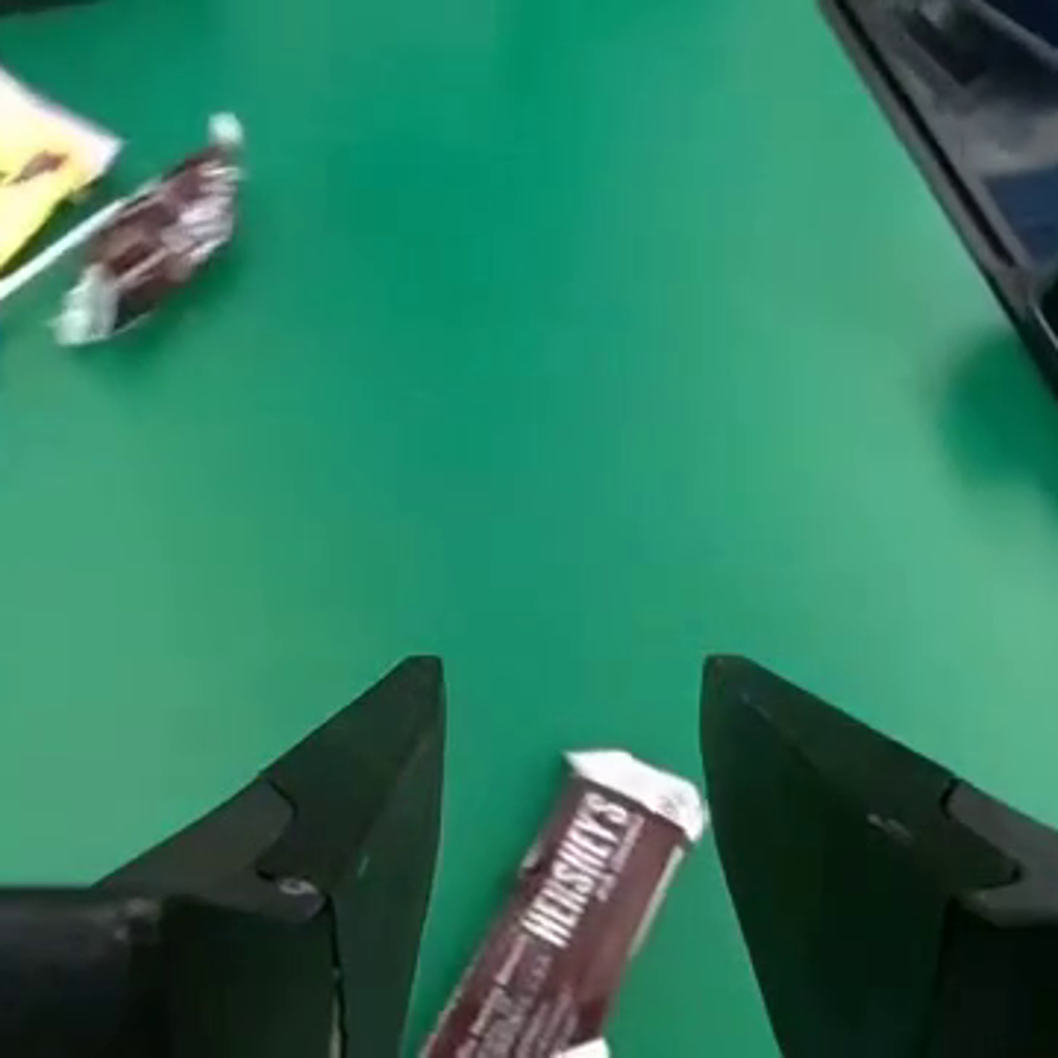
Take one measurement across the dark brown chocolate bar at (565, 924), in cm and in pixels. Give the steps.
Real size: about 2.7 cm
Endpoints: (509, 897), (633, 957)
Size in pixels = sqrt((633 - 509)^2 + (957 - 897)^2) = 138 px
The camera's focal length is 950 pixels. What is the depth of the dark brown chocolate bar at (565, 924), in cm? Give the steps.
Distance = focal length * real size / size in pixels = 950 * 2.7 / 138 = 18.6 cm
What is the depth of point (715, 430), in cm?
25.5
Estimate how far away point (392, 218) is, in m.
0.276
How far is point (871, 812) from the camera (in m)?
0.067
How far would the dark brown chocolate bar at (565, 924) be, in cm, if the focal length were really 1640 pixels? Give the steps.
Distance = focal length * real size / size in pixels = 1640 * 2.7 / 138 = 32.1 cm
